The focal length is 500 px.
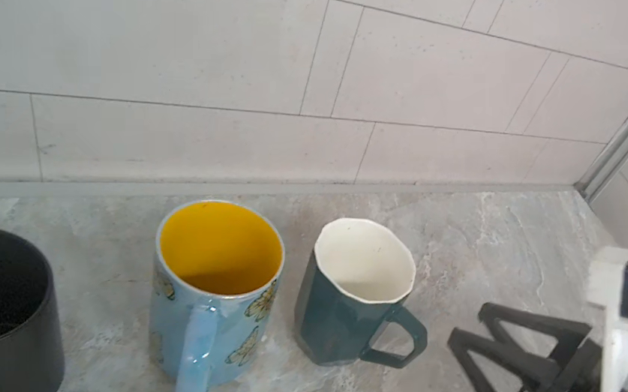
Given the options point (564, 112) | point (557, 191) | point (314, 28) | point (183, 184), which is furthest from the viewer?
point (557, 191)

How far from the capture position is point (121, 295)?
45.4 cm

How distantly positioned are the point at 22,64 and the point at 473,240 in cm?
48.3

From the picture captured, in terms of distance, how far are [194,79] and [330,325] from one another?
0.263m

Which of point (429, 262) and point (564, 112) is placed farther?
point (564, 112)

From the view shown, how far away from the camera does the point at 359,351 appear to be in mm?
419

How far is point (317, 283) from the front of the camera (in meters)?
0.383

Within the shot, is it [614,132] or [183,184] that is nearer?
[183,184]

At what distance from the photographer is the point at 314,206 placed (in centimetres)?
59.3

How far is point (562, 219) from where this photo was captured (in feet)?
2.383

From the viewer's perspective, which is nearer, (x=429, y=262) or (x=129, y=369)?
(x=129, y=369)

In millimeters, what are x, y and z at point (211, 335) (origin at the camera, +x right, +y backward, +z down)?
(-62, -330, 85)

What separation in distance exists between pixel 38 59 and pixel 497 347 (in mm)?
420

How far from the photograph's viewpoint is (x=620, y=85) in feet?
2.320

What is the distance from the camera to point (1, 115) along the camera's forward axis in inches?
19.59

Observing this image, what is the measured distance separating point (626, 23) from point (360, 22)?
14.90 inches

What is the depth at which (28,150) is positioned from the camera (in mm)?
524

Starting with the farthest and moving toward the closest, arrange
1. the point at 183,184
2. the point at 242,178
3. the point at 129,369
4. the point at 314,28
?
the point at 242,178 → the point at 183,184 → the point at 314,28 → the point at 129,369

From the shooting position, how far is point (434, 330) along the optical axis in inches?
20.05

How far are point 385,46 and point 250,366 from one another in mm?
337

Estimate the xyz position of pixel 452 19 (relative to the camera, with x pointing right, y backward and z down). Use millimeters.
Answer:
(155, -559, -177)

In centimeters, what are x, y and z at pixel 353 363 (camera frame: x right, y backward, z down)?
(3.8, -45.6, 14.7)

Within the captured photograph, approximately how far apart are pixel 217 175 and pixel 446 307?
11.43 inches
